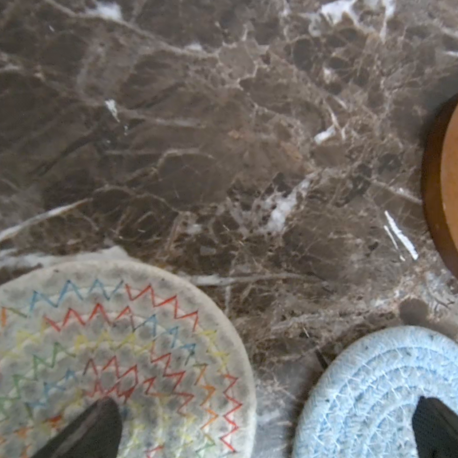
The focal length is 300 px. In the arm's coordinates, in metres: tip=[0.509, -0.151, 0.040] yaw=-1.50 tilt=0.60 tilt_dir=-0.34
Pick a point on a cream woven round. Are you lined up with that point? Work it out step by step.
Cream woven round: at (66, 377)
Spot straight below the gripper: (252, 398)
Offset right in the picture ≈ -0.061 m
Offset up in the picture ≈ 0.012 m
Picture right, in the arm's axes = (cos(yaw), sin(yaw)) = (cos(-1.50), sin(-1.50)) = (0.071, -0.997)
Picture up, in the arm's axes = (-sin(yaw), cos(yaw)) = (0.997, 0.071)
Move = offset right × picture right + offset up × picture up = -0.061 × (0.071, -0.997) + 0.012 × (0.997, 0.071) = (0.008, 0.062) m
New position = tip + move = (0.509, -0.151) + (0.008, 0.062) = (0.517, -0.089) m
Length of the move = √(0.008² + 0.062²) = 0.063 m
Lined up (within 0.02 m)? 0.063 ≥ 0.02, so no
